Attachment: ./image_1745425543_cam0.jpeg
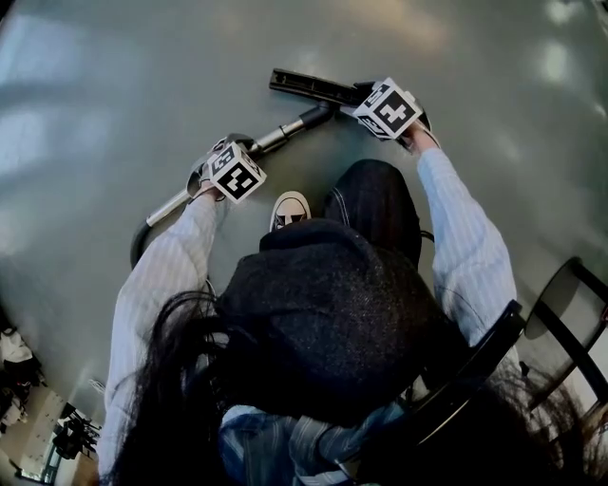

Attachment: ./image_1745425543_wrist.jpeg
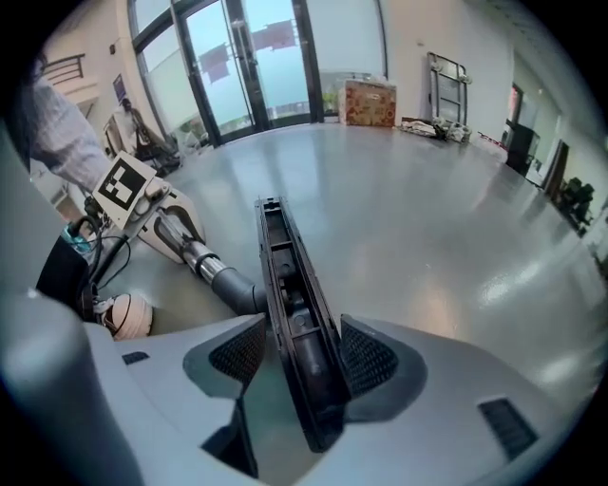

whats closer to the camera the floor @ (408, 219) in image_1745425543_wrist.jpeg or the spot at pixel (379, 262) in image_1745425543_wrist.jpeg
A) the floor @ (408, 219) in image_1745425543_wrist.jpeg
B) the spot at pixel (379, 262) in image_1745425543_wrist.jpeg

B) the spot at pixel (379, 262) in image_1745425543_wrist.jpeg

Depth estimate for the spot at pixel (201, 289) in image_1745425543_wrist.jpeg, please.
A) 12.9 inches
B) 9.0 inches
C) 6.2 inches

B) 9.0 inches

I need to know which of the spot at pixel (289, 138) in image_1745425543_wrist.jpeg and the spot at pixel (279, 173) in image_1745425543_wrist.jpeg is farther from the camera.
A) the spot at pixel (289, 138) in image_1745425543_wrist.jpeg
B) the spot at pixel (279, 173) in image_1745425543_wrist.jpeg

A) the spot at pixel (289, 138) in image_1745425543_wrist.jpeg

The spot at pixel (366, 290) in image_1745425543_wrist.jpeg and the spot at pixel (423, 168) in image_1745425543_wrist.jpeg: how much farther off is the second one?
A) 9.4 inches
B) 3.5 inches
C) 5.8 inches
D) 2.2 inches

A) 9.4 inches

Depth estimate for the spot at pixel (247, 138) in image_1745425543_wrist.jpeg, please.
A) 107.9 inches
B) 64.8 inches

B) 64.8 inches

